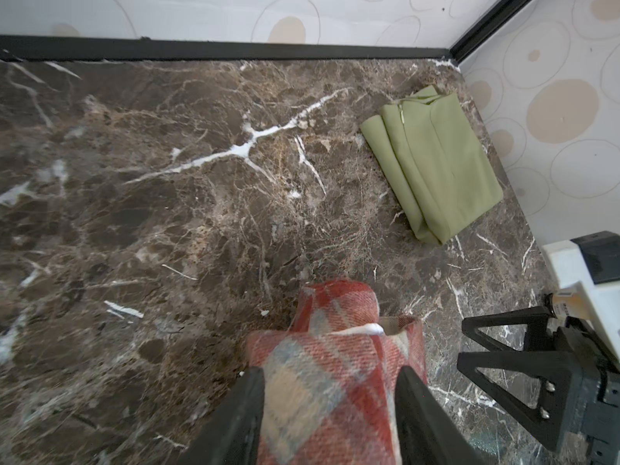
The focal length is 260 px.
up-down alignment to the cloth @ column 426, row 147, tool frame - up by 21 millimeters
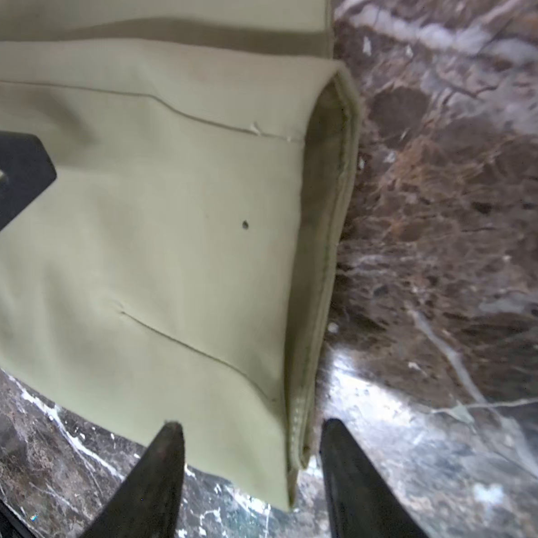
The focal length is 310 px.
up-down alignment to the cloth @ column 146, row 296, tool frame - up by 16 millimeters
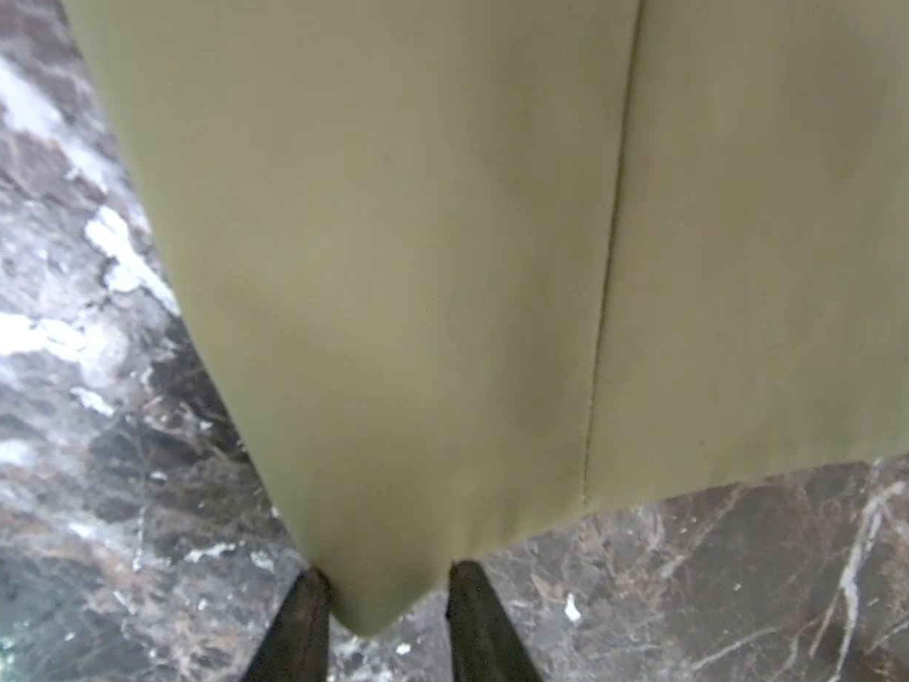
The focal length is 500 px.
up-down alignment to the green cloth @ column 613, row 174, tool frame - up by 66 millimeters
